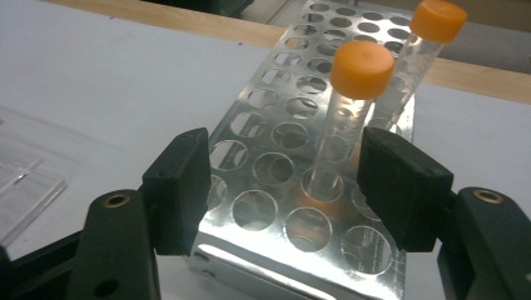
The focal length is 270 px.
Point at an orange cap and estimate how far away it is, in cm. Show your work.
Location: (363, 60)
Edges: (333, 62), (390, 77)
Apparent span = sqrt((390 - 333)^2 + (77 - 62)^2) = 59 px
Real span: about 2.0 cm
Depth = focal length * real span / apparent span = 270 * 2.0 / 59 = 9.2 cm
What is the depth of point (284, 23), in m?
1.88
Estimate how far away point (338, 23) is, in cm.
22.5
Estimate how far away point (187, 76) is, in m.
0.29
